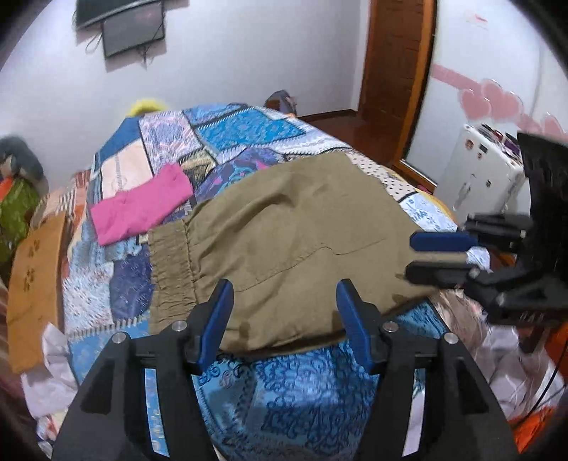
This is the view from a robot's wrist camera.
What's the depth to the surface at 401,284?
About 0.200 m.

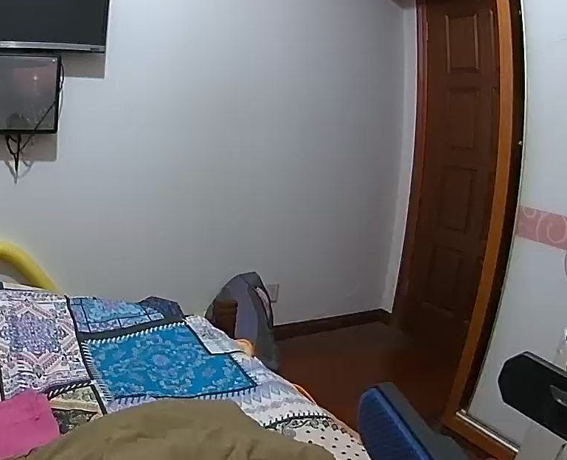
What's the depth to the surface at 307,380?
About 1.941 m.

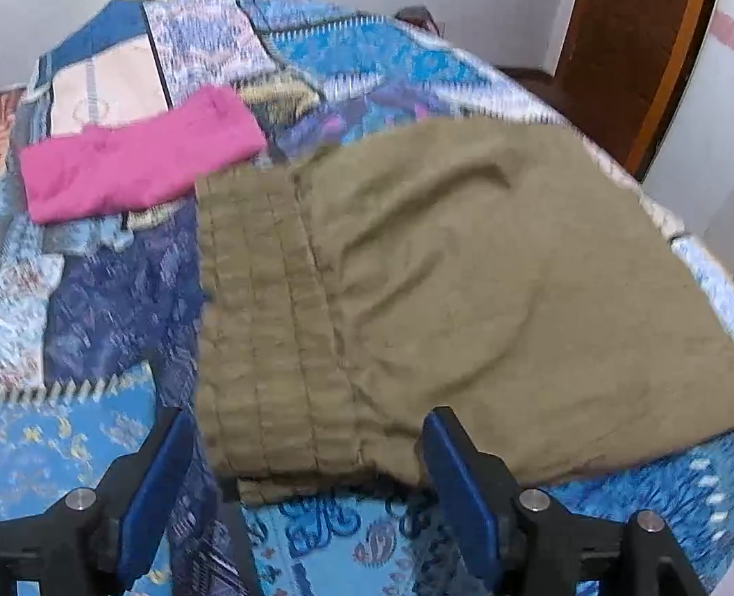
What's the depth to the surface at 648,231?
About 0.310 m.

